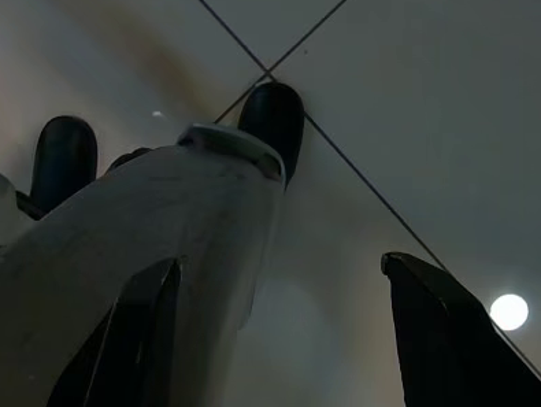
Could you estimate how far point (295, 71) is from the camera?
That's 59.7 centimeters.
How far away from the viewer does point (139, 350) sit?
Roughly 8.3 centimeters from the viewpoint.
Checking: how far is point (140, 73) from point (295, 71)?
Just about 16.9 centimeters.
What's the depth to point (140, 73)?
About 60.0 centimeters from the camera.
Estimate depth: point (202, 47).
Approximately 59.6 centimeters.
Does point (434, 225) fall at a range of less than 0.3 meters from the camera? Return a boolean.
false
